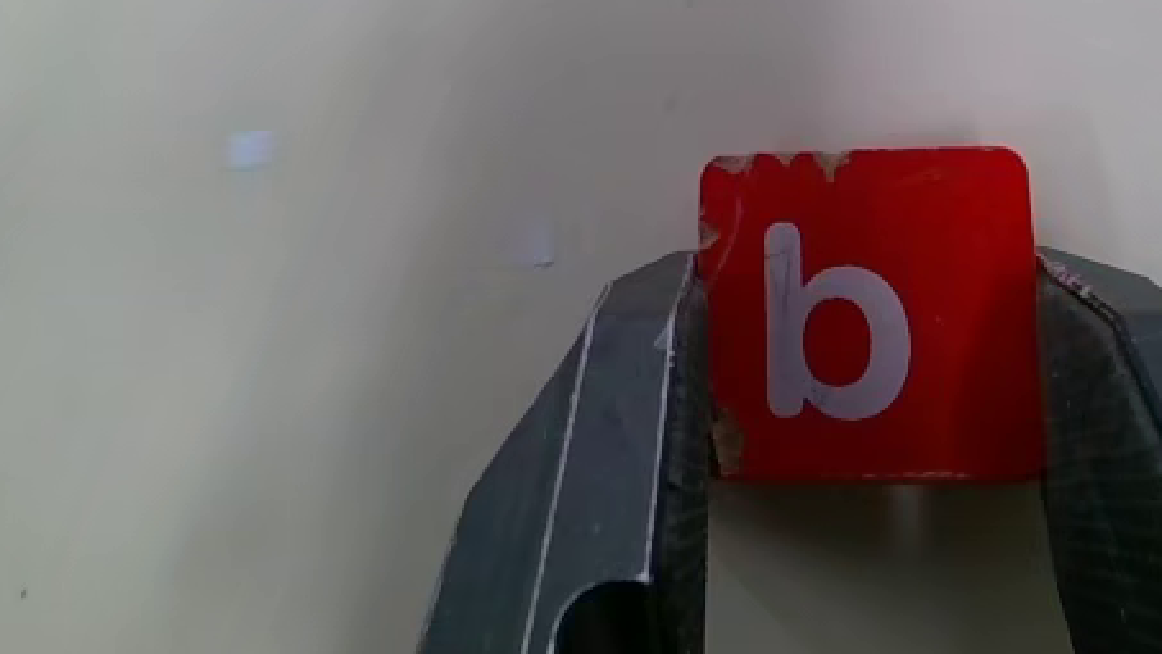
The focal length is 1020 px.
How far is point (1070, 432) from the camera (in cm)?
8.2
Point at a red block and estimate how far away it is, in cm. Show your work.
Location: (870, 270)
Edges: (863, 151), (875, 479)
Size in the image = √((875 - 863)² + (479 - 151)²) = 328 px
Actual size ≈ 3.1 cm
Distance from the camera = focal length × actual size / size in the image = 1020 × 3.1 / 328 = 9.6 cm
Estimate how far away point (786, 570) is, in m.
0.10
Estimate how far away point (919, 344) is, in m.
0.09
